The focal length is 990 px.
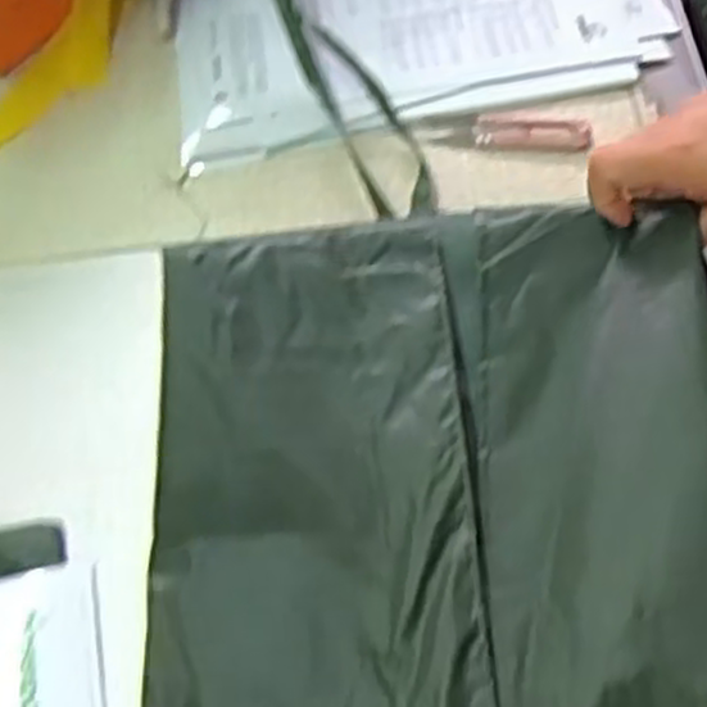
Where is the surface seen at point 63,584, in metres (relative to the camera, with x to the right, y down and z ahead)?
(-0.138, 0.110, 0.489)

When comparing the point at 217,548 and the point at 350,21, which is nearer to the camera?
the point at 217,548

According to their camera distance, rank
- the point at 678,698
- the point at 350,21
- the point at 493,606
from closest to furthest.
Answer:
the point at 678,698 < the point at 493,606 < the point at 350,21

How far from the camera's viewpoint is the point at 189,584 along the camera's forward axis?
423 millimetres

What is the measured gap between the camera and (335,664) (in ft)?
1.287

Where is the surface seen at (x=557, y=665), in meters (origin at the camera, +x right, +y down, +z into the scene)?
(0.077, 0.117, 0.375)

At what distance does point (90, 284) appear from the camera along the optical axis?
0.583 m

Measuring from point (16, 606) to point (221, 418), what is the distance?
141 mm

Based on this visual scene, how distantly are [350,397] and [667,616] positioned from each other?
16.1 centimetres

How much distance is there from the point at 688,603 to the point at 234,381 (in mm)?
212

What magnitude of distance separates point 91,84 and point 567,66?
312 millimetres

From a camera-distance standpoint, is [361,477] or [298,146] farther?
[298,146]

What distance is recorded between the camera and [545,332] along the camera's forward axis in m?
0.452

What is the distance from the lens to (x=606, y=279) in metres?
0.461

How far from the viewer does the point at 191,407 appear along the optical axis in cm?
44.7

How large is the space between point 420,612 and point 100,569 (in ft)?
0.582

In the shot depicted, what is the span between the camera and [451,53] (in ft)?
2.091

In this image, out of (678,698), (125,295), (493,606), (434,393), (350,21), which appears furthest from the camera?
(350,21)

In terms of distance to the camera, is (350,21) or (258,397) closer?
(258,397)

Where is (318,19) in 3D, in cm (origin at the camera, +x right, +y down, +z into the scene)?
(-2.2, -21.6, 63.2)

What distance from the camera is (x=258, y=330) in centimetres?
46.1

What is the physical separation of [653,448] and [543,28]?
0.343 metres

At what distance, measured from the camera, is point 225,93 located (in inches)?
24.81
